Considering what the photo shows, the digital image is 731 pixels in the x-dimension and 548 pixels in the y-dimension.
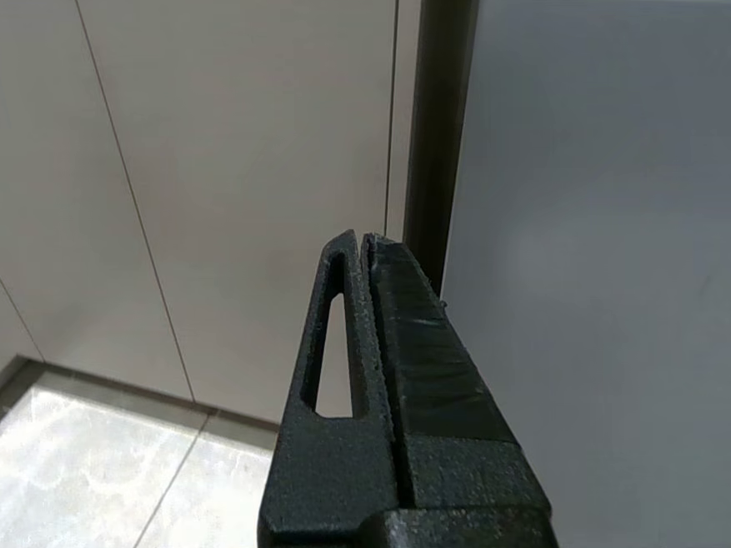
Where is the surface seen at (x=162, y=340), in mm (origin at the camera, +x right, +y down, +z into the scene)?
(-319, 104, 820)

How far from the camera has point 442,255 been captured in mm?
473

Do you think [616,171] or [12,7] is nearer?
[616,171]

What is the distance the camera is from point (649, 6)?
0.314 m

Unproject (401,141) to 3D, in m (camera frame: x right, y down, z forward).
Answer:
(0.032, -0.120, 0.493)

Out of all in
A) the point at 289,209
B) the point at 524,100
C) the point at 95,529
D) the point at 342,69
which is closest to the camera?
the point at 524,100

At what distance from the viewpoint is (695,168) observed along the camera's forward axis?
364 millimetres

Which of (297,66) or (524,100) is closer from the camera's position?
(524,100)

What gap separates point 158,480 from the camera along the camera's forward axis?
90.2 centimetres

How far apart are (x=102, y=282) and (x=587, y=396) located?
2.136 ft

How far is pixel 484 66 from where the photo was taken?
0.357 m

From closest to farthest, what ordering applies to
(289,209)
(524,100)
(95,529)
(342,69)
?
(524,100)
(342,69)
(289,209)
(95,529)

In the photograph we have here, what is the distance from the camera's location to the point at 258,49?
474mm

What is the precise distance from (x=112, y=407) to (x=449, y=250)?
83.7 cm

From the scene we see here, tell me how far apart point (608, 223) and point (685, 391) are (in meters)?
0.193

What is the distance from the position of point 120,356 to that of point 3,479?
30.9cm

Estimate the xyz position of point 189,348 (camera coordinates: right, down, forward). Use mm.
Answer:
(-273, 116, 814)

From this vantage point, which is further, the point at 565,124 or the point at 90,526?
the point at 90,526

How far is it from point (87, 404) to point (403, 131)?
87.4 centimetres

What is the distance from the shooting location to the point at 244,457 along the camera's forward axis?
0.941 meters

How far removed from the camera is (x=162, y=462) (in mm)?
930

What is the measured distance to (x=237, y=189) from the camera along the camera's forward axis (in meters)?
0.584

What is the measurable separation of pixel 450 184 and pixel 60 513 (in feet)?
2.799
